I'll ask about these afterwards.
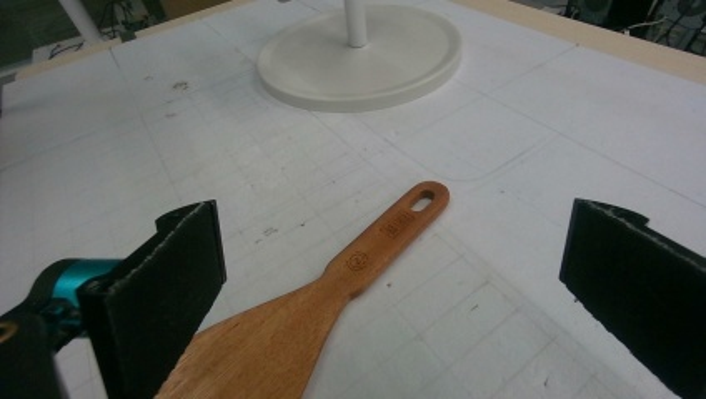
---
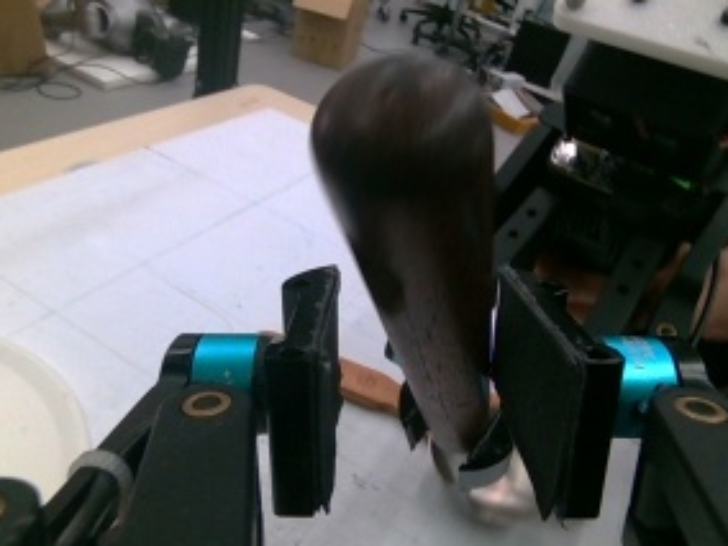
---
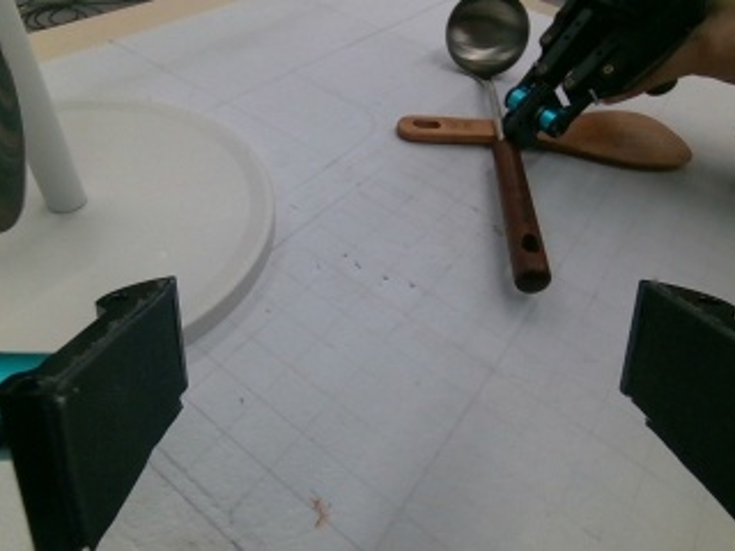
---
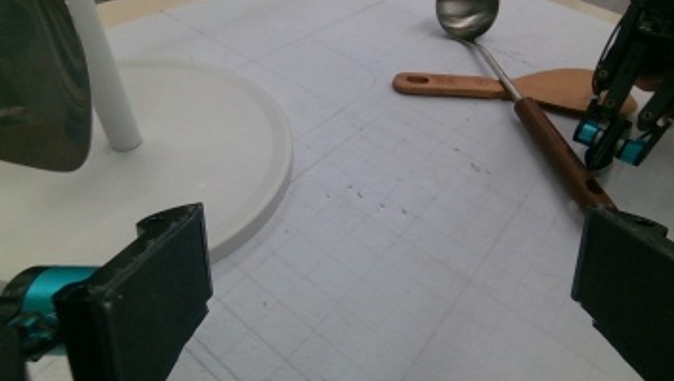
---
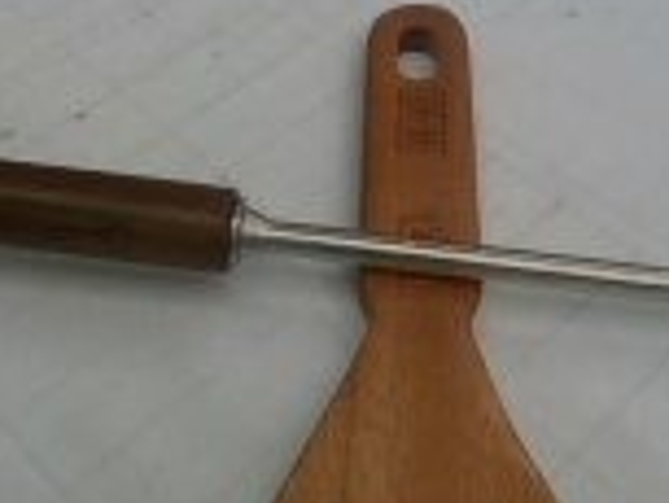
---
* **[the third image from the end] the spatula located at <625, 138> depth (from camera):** 15 inches
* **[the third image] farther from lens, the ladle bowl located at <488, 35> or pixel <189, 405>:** the ladle bowl located at <488, 35>
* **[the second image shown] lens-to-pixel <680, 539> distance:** 3 inches
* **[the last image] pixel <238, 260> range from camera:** 7 inches
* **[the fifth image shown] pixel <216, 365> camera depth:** 7 inches
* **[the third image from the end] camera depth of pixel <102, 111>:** 12 inches
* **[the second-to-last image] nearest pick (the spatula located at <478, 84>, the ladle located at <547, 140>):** the ladle
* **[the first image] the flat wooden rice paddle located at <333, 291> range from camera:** 7 inches
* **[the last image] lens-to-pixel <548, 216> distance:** 8 inches
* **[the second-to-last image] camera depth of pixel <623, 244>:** 3 inches
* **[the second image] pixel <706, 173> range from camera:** 7 inches
